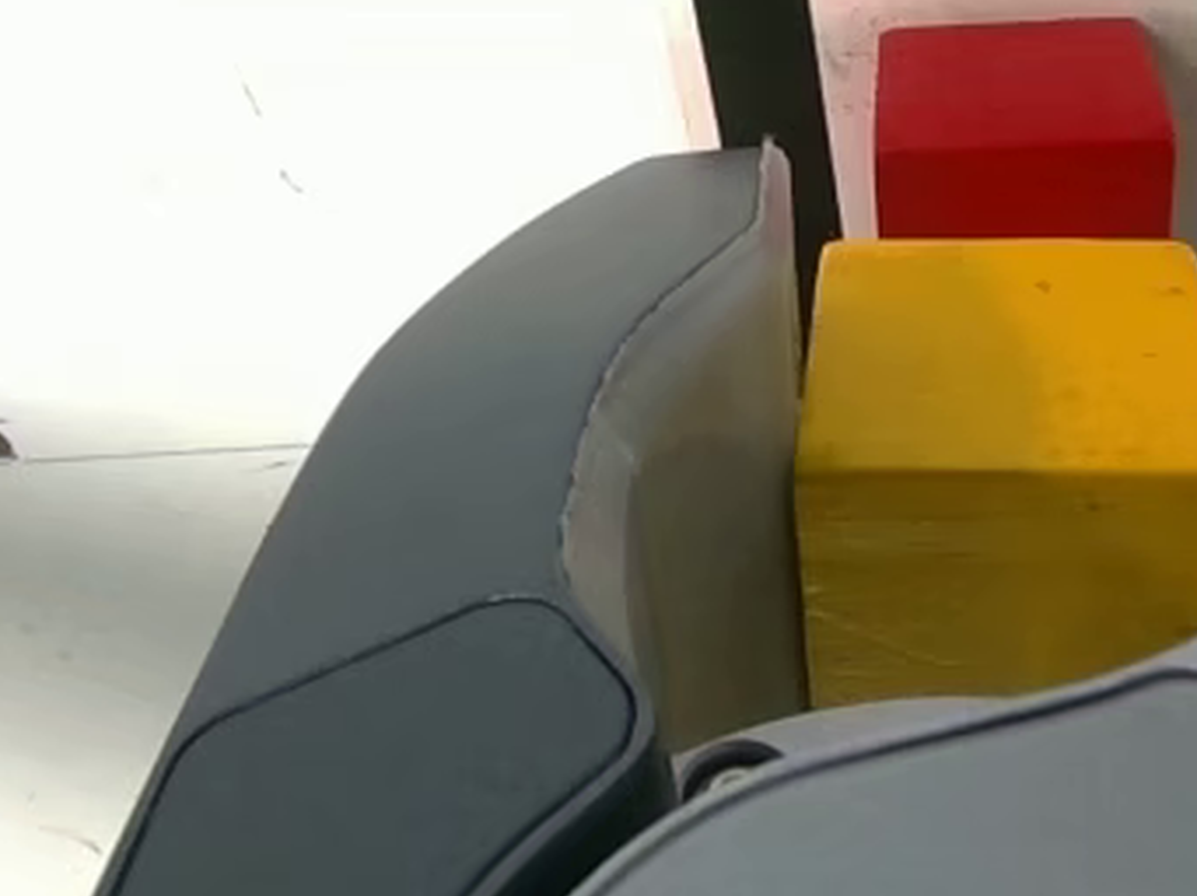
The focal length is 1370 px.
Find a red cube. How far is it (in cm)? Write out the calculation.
Pixel: (1016, 131)
Opposite edges: (876, 127), (1170, 127)
Span in pixels = 1170 - 876 = 294 px
Physical span ≈ 4.0 cm
Depth = focal length * physical span / span in pixels = 1370 * 4.0 / 294 = 18.6 cm
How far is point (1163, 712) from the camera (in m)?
0.060
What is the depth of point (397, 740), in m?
0.068
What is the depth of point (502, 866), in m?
0.062
